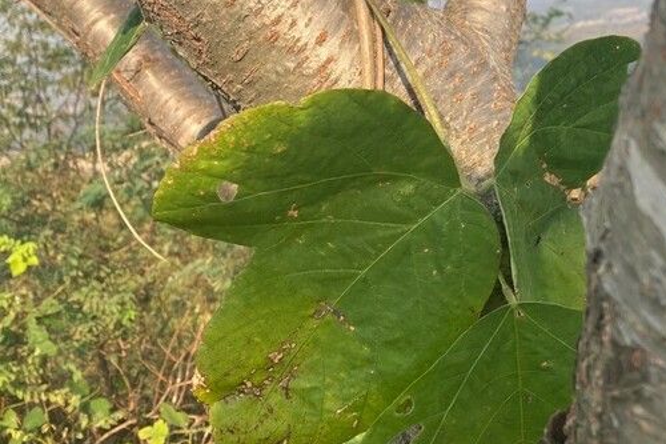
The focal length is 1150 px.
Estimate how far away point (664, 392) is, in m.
0.258
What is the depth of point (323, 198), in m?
0.320
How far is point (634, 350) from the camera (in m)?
0.258
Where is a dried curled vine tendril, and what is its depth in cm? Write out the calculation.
Location: (108, 183)
Edges: (100, 83), (156, 258)
Size in the image = √((156 − 100)² + (258 − 83)²) = 184 px
Real size ≈ 8.0 cm
Distance from the camera = focal length × real size ÷ size in the image = 1150 × 8.0 ÷ 184 = 50.0 cm
